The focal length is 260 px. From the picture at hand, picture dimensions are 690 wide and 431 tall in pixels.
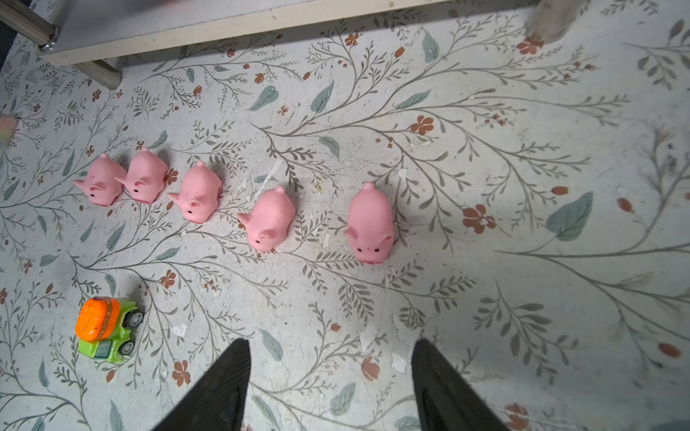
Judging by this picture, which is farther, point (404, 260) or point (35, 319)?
point (35, 319)

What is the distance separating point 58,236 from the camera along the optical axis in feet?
0.905

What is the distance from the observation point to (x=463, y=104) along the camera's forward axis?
192mm

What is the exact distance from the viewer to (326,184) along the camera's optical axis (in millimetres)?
207

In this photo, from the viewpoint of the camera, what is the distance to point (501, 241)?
0.550ft

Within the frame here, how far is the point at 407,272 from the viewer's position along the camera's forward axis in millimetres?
178

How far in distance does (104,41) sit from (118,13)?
0.029m

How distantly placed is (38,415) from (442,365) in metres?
0.377

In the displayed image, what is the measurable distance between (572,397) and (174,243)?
0.300m

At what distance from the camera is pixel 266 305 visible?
19.8cm

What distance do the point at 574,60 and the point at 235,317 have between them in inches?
11.86

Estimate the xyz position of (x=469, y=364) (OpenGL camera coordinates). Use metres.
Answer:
(0.073, -0.083, -0.159)

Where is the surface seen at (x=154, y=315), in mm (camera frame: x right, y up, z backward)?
(-170, -83, -222)

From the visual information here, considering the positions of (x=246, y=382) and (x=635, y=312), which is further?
(x=635, y=312)

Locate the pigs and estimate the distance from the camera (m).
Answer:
(199, 194), 0.209 m

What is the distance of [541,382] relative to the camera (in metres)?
0.149

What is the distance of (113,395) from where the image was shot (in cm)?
21.5

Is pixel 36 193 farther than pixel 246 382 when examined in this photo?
Yes
